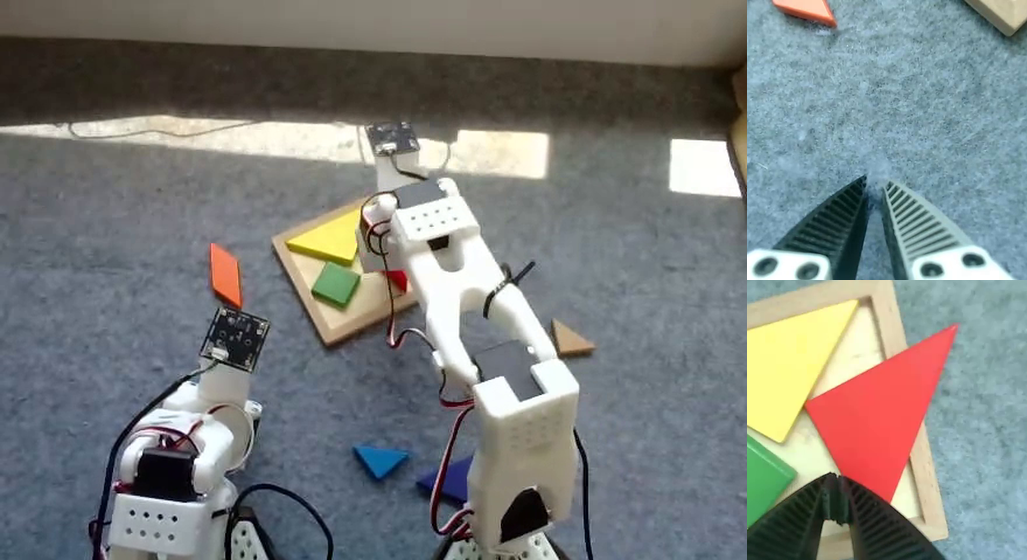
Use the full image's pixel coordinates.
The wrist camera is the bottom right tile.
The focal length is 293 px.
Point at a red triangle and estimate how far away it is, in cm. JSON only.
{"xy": [877, 422], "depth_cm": 12.4}
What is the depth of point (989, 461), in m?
0.14
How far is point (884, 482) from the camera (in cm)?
13.1
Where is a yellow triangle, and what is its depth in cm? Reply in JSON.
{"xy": [753, 368], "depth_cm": 12.2}
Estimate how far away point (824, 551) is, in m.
0.14
